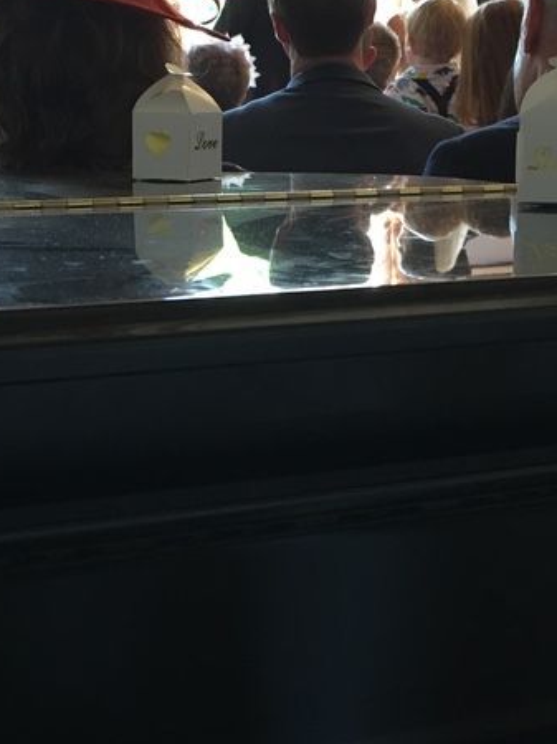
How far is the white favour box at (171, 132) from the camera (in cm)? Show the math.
Edge pixels: (176, 68), (176, 183)
Real size ~ 15.6 cm
Size in pixels = 183 - 68 = 115 px
Focal length ~ 1500 px
Depth = focal length * real size / size in pixels = 1500 * 15.6 / 115 = 203.5 cm
